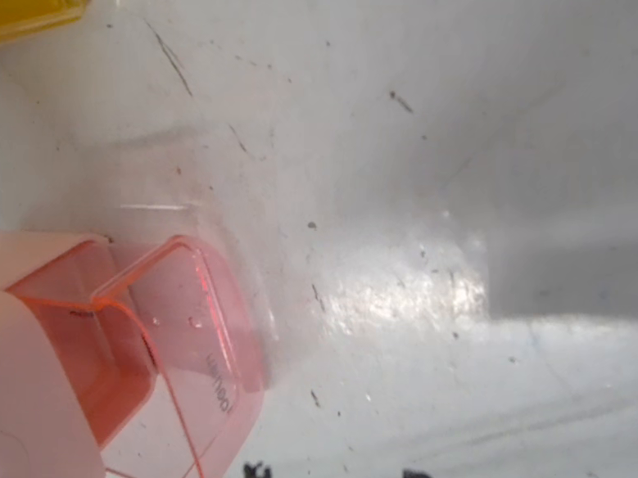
**Who's farther from the camera here, pixel (42, 217) or pixel (568, 382)?
A. pixel (42, 217)
B. pixel (568, 382)**
A

**Is pixel (575, 385) out past 63 mm from the camera?
A. No
B. Yes**
B

**From where this photo was taken, how far away is pixel (450, 83)?
A. 91 mm
B. 42 mm**
A

**Which of pixel (260, 111) or pixel (58, 321) is the shorter distance from the camera?
A. pixel (260, 111)
B. pixel (58, 321)**
A

**Guess how far pixel (495, 245) is from the lens.
A. 54 mm
B. 102 mm**
B

**What's the straight distance from pixel (260, 111) over to pixel (42, 217)?
A. 46 mm
B. 94 mm**
B

**Distance, pixel (58, 321) to pixel (450, 83)?
A. 111 mm
B. 156 mm
C. 79 mm**
A

